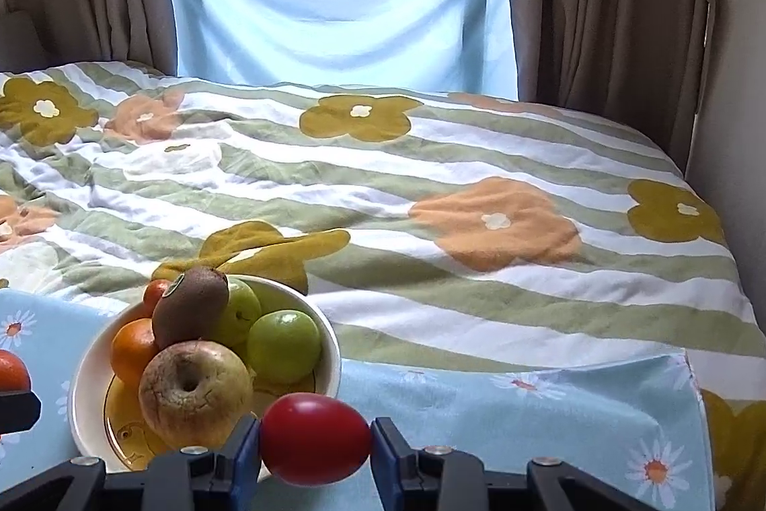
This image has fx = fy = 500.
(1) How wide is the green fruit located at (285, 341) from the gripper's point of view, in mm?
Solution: The green fruit located at (285, 341): about 50 millimetres.
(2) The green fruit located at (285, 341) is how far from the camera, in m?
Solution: About 0.335 metres from the camera.
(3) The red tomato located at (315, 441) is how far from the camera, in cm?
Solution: Around 12.9 centimetres.
